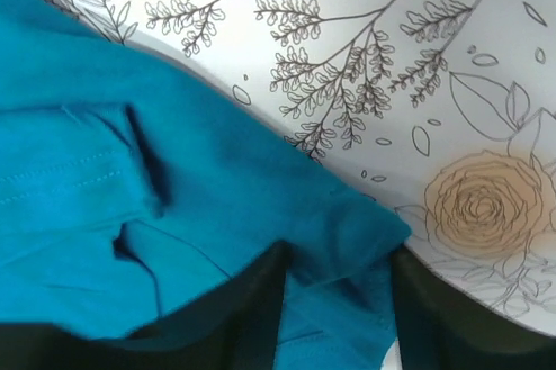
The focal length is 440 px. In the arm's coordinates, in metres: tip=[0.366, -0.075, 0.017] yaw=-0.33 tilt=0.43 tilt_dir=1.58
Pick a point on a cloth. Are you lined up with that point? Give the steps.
Cloth: at (134, 188)
Going straight down, the gripper lands at: (337, 249)
Gap right in the image ≈ -0.064 m
Gap up in the image ≈ 0.023 m
Image right, in the arm's axes = (cos(yaw), sin(yaw)) = (cos(-0.33), sin(-0.33)) = (0.946, -0.324)
Image up, in the arm's axes = (-sin(yaw), cos(yaw)) = (0.324, 0.946)
Move = gap right × image right + gap up × image up = -0.064 × (0.946, -0.324) + 0.023 × (0.324, 0.946) = (-0.053, 0.042) m
Target = tip + move = (0.366, -0.075) + (-0.053, 0.042) = (0.313, -0.033) m
Length of the move = √((-0.053)² + 0.042²) = 0.068 m
Lined up (within 0.02 m)? 0.068 ≥ 0.02, so no
